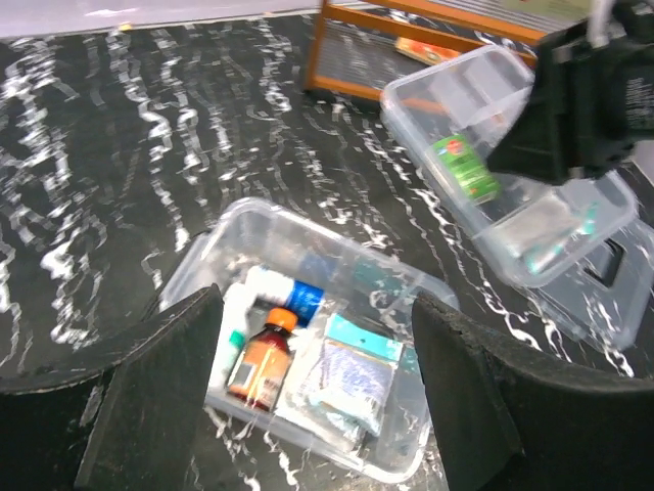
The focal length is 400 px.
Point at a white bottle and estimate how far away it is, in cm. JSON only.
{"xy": [239, 299], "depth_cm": 39.4}
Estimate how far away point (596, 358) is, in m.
0.478
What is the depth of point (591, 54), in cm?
22.9
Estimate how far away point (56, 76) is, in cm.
51.6
